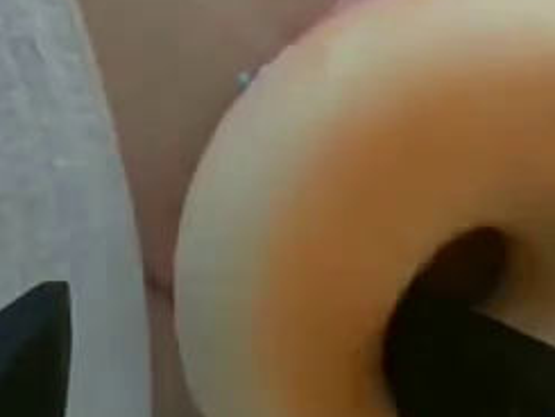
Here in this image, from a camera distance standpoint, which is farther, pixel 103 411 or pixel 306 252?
pixel 103 411

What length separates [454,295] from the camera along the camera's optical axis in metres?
0.11

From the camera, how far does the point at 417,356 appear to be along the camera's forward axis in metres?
0.10

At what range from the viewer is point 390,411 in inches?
4.18

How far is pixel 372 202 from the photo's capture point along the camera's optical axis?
0.300 feet

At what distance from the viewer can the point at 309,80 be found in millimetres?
88

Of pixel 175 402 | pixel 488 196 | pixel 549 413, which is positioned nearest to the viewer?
pixel 549 413

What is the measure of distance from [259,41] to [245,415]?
0.170 ft

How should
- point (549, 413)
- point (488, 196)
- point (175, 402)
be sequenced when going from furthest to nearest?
point (175, 402)
point (488, 196)
point (549, 413)

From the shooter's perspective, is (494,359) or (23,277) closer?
(494,359)

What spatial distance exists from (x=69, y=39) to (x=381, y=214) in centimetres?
4.8

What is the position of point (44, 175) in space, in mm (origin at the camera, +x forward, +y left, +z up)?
(104, 34, 5)

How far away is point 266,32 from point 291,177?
2.8cm

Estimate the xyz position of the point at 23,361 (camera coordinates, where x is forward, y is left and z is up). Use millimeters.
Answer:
(77, 27, -16)

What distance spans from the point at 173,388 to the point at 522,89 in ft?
0.22

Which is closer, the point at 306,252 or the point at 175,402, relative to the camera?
the point at 306,252

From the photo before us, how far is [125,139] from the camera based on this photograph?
10.6 cm

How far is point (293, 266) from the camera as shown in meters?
0.09

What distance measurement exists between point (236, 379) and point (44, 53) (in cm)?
5.1

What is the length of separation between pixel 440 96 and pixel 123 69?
0.04m

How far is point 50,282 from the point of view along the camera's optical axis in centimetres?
10.5

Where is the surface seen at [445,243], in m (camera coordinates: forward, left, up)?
(0.101, -0.022, -0.005)

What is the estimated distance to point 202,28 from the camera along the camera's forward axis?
10.4cm
